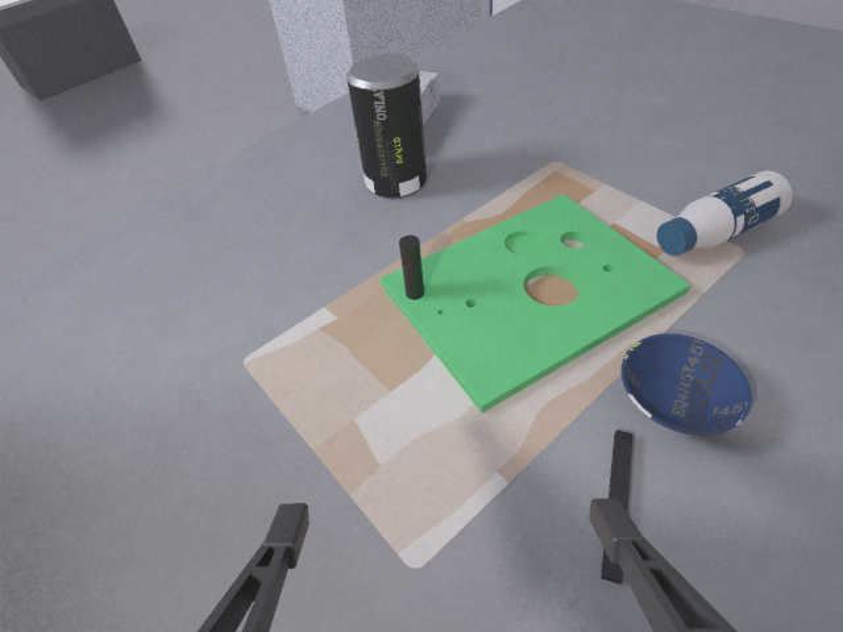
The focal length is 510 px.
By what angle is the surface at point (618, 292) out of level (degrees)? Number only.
0
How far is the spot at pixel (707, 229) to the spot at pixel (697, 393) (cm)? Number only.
15
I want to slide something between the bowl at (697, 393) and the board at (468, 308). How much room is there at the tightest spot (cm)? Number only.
3
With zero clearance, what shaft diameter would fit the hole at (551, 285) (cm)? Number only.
5
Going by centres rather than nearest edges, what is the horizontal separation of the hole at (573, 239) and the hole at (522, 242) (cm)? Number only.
5
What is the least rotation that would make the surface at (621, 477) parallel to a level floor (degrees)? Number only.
0
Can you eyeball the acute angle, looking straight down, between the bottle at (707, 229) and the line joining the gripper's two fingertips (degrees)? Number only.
27
